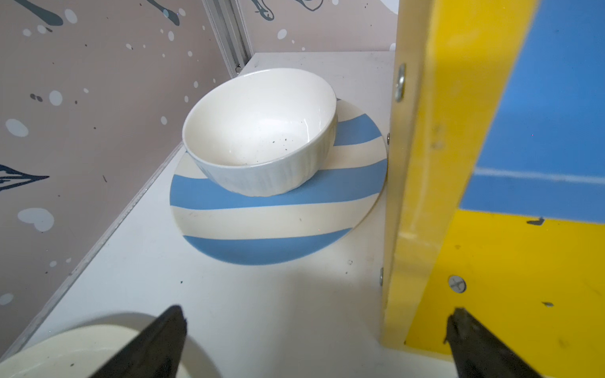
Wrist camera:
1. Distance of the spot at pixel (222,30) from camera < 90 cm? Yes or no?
Yes.
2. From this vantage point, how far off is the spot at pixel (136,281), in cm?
21.6 cm.
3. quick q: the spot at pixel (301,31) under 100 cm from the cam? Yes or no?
Yes.
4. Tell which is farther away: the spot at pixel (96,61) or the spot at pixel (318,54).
The spot at pixel (318,54).
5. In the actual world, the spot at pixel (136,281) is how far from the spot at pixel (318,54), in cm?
34.8 cm.
